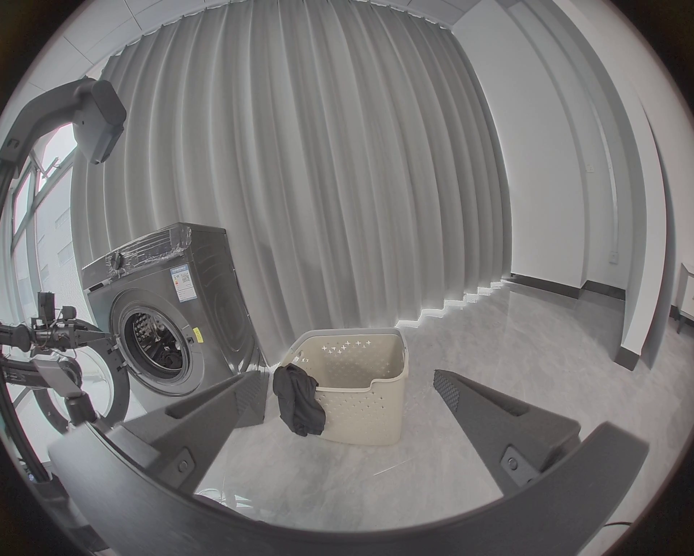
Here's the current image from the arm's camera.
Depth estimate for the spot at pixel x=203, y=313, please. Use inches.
20 in
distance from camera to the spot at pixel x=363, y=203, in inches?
40 in
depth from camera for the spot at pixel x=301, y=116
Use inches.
31 in
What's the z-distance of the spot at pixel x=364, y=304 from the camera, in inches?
43 in
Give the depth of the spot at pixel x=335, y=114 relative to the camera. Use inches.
33 in
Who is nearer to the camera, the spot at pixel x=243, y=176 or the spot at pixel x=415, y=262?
the spot at pixel x=243, y=176
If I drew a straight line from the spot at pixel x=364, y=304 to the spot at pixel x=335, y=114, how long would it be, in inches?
44 in
